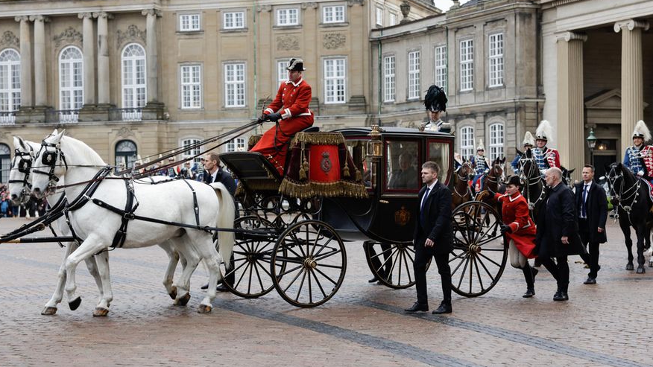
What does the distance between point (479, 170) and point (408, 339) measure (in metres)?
22.3

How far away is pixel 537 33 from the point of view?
145 feet

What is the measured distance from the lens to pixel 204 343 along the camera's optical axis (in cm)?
1059

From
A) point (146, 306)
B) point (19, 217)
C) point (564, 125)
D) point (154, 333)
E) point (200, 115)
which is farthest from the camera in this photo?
point (200, 115)

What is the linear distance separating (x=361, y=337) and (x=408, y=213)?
137 inches

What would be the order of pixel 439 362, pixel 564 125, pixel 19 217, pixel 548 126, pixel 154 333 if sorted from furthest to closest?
1. pixel 19 217
2. pixel 564 125
3. pixel 548 126
4. pixel 154 333
5. pixel 439 362

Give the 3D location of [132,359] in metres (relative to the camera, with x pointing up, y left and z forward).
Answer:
(-1.66, 1.83, 9.67)

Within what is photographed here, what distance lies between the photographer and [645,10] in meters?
38.5

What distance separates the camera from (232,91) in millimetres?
59865

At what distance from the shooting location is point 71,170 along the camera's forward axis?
12787 mm

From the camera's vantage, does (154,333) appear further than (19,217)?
No

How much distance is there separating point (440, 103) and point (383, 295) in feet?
13.7

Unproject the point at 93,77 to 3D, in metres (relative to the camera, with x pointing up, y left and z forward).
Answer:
(6.34, 13.85, 61.26)

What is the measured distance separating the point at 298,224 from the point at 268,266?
513 cm

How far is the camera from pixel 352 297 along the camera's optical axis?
14.5 meters

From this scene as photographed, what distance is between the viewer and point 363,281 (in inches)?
655

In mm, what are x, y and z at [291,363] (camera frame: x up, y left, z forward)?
(-1667, 320, 9493)

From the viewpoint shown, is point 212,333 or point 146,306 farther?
point 146,306

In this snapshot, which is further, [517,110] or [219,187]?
[517,110]

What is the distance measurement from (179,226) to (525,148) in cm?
1371

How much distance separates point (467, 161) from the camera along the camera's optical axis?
31000 millimetres

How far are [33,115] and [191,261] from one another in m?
51.5

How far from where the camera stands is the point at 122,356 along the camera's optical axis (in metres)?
9.82
